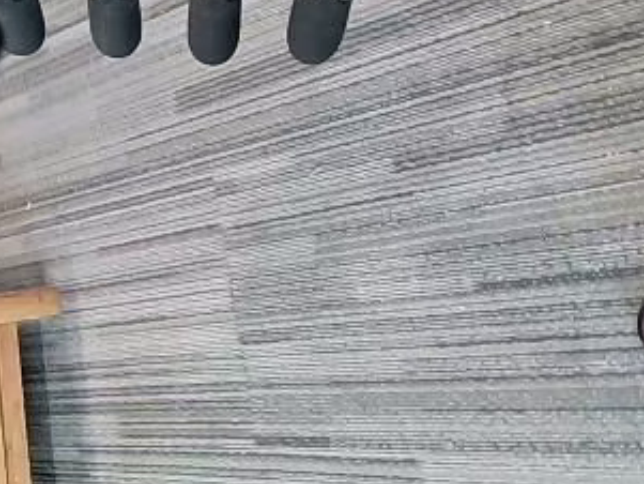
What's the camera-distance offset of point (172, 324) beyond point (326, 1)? 55.6 centimeters
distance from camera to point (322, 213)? 66.1 centimeters
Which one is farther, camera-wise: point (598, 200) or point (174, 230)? point (174, 230)
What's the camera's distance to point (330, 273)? 66.1 centimeters
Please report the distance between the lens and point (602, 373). 59.5 centimeters
